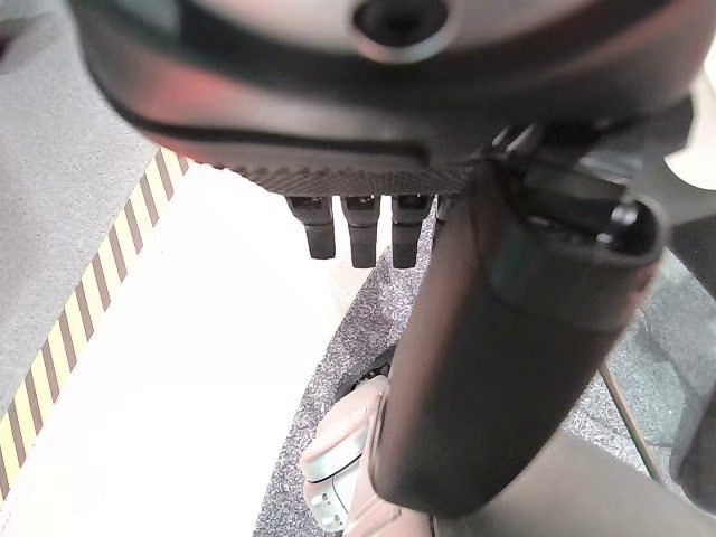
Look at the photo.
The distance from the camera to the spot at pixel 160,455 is 59.7 cm.
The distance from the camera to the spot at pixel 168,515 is 57.5 cm.
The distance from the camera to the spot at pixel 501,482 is 8.6 cm.
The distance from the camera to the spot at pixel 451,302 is 6.4 cm.
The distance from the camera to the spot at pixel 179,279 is 67.0 cm.
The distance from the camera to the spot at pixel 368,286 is 65.1 cm.
